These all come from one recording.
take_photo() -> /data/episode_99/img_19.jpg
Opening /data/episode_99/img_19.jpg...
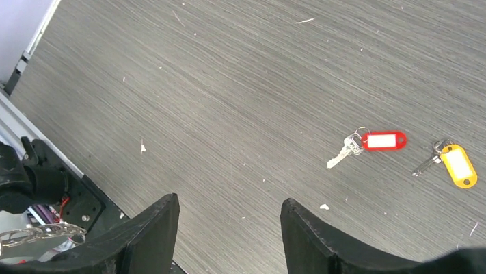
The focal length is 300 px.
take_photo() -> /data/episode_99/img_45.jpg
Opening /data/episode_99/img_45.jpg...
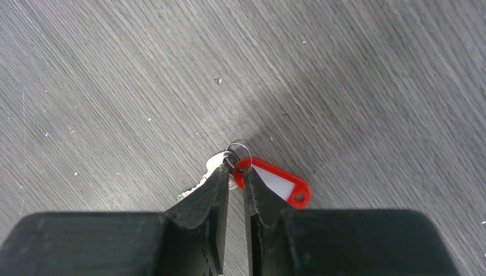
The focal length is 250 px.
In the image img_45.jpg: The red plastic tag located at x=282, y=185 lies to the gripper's right.
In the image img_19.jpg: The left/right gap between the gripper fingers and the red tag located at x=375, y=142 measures 16.8 cm to the right.
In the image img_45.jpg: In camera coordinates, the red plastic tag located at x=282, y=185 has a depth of 14.7 cm.
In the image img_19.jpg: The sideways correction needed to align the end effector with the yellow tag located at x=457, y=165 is 24.3 cm to the right.
